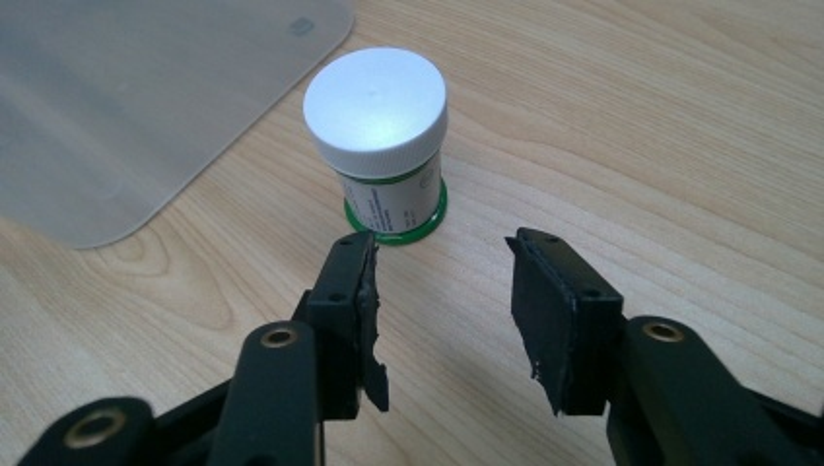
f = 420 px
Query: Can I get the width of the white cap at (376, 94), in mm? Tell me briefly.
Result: Approximately 39 millimeters.
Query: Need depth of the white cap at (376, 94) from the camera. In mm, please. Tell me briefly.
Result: Depth: 117 millimeters.
